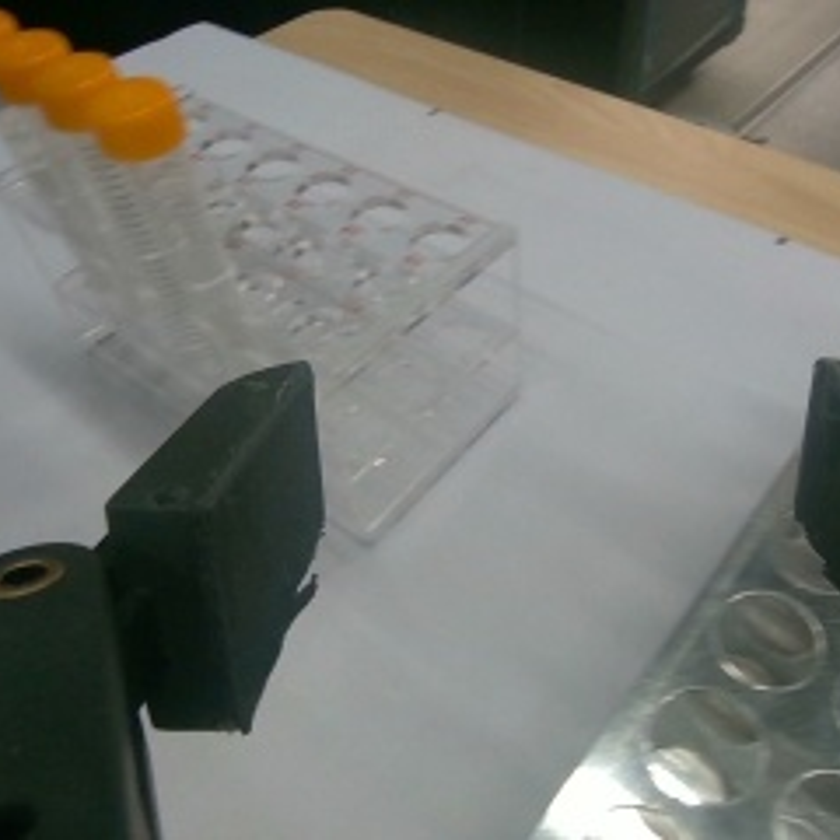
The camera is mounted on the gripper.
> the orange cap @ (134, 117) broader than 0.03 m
no
